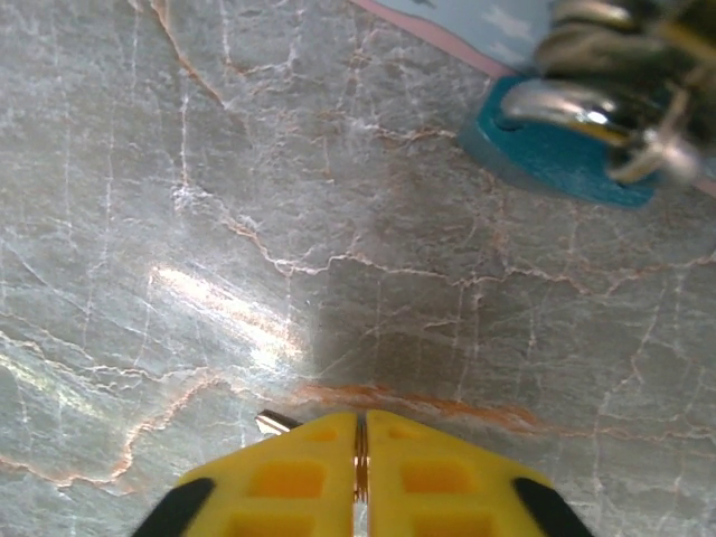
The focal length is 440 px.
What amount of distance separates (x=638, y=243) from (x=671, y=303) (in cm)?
1.4

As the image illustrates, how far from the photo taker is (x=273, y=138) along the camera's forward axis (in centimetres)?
8.5

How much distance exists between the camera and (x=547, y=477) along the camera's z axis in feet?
0.310

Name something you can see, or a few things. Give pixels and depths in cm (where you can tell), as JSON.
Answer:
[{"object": "key", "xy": [272, 423], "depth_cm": 10.1}, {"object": "padlock", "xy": [565, 158]}]

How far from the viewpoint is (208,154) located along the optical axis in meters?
0.088

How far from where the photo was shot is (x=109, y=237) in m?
0.095

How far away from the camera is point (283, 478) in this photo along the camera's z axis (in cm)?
7.3

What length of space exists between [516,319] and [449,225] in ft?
0.077

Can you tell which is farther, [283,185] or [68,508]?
[68,508]

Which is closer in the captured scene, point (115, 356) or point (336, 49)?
point (336, 49)

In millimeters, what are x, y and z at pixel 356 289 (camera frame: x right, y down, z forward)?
(-1, 5, 90)

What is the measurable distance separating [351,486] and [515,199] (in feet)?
0.186

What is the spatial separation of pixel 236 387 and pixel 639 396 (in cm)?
8.6

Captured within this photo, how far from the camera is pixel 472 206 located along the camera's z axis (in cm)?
8.3

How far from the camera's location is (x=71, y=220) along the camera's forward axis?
0.313 ft

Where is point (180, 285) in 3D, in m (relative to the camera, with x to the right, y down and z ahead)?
(-0.040, 0.005, 0.096)

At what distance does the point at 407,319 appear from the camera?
90 millimetres
